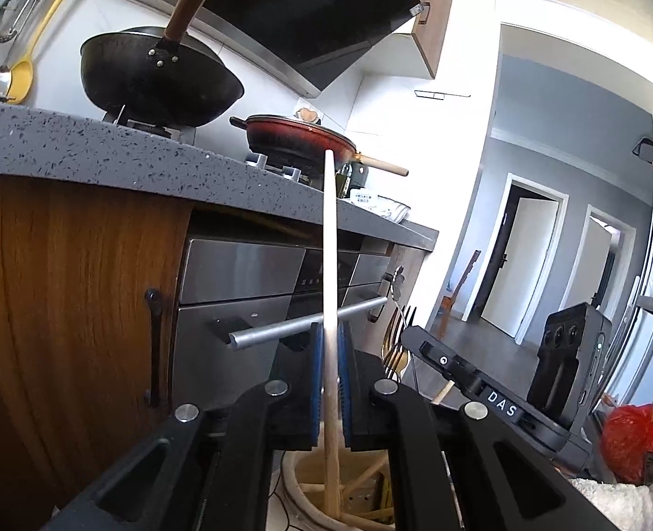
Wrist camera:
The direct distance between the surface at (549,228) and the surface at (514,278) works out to 3 feet.
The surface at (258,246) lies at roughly 1 foot from the camera.
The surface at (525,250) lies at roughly 11 feet from the camera.
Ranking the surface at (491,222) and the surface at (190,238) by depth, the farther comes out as the surface at (491,222).
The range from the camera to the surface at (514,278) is 11 feet.
